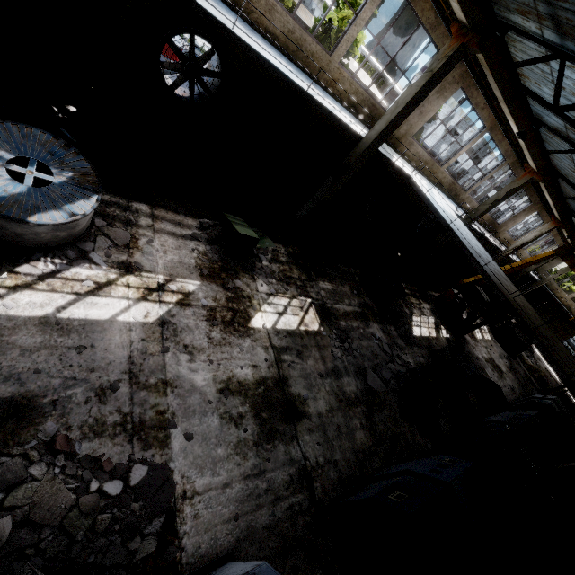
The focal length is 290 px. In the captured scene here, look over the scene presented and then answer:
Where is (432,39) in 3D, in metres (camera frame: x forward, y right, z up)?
(10.80, 5.45, 9.34)

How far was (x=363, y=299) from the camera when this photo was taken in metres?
12.2

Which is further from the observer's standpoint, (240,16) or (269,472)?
(240,16)

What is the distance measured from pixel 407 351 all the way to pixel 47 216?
39.9 ft

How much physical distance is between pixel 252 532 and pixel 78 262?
5.84 meters

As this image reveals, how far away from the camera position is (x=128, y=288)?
5961 millimetres

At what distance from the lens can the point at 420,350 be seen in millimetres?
12773

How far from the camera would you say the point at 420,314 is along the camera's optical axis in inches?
604

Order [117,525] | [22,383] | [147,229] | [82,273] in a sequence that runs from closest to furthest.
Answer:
1. [117,525]
2. [22,383]
3. [82,273]
4. [147,229]

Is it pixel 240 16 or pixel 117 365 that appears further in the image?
pixel 240 16

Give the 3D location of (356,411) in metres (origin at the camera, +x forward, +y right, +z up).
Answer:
(8.03, 1.92, -3.48)

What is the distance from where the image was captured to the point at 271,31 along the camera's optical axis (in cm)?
919

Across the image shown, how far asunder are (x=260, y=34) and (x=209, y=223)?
6.38m

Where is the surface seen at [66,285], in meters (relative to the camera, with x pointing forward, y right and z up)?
(5.25, -4.04, 0.04)

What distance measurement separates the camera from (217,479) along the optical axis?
4.96 m

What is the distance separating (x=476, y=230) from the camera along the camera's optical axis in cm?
1888

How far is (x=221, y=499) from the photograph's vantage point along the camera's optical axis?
15.8 feet

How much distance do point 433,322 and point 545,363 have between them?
2286 centimetres

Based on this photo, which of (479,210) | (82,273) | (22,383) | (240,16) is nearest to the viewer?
(22,383)

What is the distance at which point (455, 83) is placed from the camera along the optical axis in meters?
12.5

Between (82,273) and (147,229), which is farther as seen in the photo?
(147,229)

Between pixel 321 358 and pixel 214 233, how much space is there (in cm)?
482

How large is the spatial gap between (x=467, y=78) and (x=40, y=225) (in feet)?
53.5
